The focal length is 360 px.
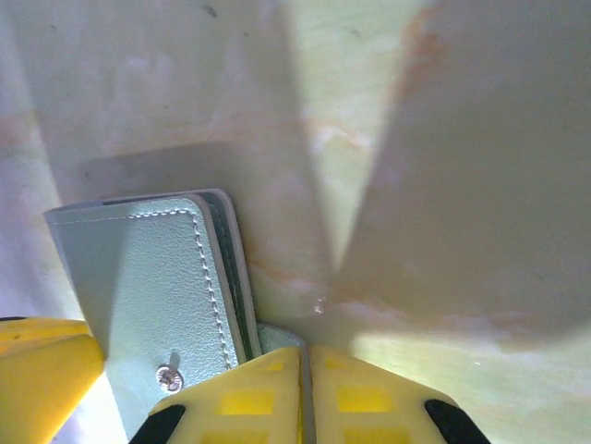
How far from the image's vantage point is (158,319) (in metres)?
0.103

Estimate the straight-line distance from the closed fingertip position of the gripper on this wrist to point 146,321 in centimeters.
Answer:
4.9

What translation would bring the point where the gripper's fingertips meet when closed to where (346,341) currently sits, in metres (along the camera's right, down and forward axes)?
(0.011, -0.005, 0.001)

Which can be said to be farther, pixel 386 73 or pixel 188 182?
pixel 188 182

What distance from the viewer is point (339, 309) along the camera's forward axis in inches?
3.61

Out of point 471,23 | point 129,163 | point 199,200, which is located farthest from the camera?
point 129,163

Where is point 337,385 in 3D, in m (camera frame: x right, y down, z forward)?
(0.008, 0.032, 0.070)

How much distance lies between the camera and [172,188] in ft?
0.358

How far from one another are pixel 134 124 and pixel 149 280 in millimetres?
48

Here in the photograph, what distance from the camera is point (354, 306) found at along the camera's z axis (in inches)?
3.51

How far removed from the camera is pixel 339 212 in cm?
8.3

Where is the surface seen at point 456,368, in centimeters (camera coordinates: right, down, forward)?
(3.6, 3.3, 8.1)

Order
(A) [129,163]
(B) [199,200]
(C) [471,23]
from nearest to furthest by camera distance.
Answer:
(C) [471,23] → (B) [199,200] → (A) [129,163]

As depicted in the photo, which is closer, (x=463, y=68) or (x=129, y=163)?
(x=463, y=68)

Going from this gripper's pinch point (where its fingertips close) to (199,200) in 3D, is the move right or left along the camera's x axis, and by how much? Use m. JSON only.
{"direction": "left", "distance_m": 0.025}

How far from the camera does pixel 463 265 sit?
0.073 meters

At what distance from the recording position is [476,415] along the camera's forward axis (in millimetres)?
82

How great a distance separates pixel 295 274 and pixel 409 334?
3.2 centimetres

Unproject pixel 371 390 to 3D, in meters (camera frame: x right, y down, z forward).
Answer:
(0.014, 0.033, 0.070)

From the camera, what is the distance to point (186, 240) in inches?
3.48

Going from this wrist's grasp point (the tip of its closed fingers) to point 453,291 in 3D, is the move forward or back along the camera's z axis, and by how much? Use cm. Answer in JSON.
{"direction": "back", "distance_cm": 1.7}

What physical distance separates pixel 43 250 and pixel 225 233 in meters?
0.123

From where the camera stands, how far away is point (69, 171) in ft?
0.442

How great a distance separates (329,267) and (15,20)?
0.136 m

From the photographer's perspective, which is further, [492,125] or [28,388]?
[28,388]

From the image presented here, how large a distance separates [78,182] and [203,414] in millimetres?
110

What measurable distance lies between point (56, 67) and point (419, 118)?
0.120m
